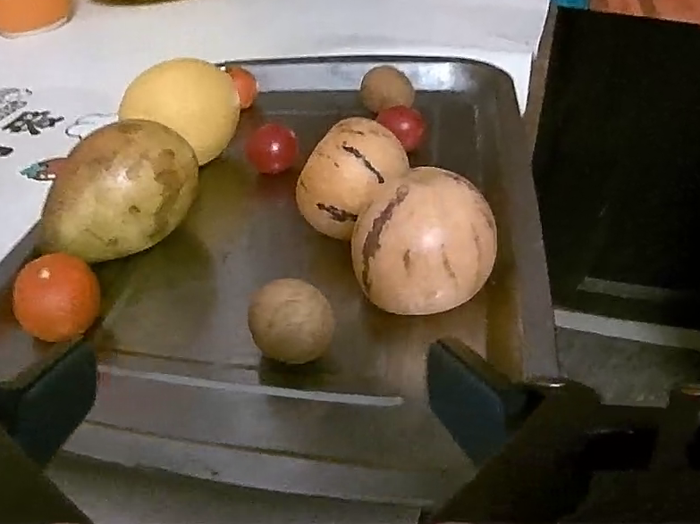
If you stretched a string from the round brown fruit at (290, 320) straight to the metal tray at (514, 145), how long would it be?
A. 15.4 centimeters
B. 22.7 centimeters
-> A
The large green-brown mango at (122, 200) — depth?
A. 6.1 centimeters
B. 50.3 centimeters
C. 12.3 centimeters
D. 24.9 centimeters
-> D
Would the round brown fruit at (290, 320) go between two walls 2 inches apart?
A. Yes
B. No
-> A
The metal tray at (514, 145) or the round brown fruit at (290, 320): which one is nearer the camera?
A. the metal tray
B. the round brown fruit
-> B
